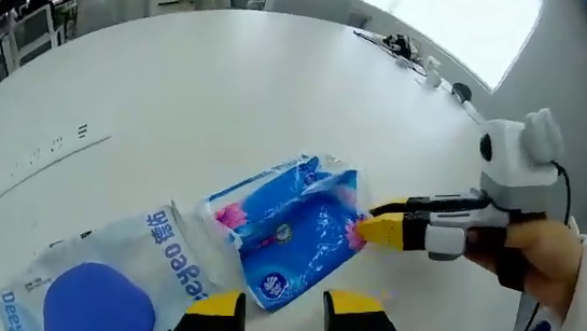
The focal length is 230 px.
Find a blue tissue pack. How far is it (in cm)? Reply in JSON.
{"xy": [293, 226], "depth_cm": 18.1}
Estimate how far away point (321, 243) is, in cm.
18.6
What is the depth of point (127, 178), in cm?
17.9
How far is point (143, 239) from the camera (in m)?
0.136
